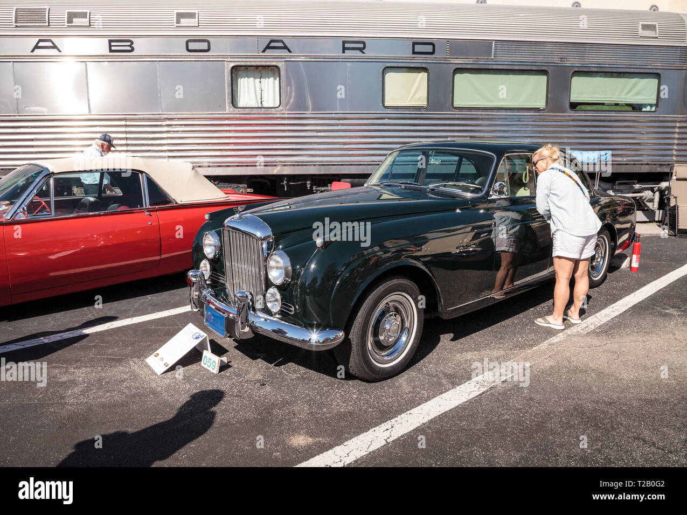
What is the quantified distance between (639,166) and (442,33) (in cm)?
422

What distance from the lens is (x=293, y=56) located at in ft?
26.7

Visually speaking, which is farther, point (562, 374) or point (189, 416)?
point (562, 374)

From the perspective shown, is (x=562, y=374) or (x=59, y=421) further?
(x=562, y=374)

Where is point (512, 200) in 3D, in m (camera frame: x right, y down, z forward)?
(1.50, -0.51, 4.67)

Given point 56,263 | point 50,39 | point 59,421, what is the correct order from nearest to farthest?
1. point 59,421
2. point 56,263
3. point 50,39

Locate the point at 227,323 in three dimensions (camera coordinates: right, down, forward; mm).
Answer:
(-819, 465, 3692)

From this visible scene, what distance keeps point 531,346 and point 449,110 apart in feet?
17.2

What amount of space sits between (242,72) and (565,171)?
549cm

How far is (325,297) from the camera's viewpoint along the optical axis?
3310 mm

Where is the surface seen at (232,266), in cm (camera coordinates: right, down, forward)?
(-85, 7, 400)

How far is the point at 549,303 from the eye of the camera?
5629mm

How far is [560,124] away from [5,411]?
28.4 feet

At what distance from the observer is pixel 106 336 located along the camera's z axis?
4.63 metres

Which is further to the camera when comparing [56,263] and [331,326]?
[56,263]

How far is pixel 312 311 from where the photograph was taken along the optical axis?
10.9ft

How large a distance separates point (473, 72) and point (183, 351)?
678 cm

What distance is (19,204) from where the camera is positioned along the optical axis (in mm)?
4903

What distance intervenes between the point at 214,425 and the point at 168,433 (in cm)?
27

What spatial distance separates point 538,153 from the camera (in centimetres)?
459

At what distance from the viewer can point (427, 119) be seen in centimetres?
858

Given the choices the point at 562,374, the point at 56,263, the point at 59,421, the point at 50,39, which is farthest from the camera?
the point at 50,39

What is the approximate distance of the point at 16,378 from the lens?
377 cm
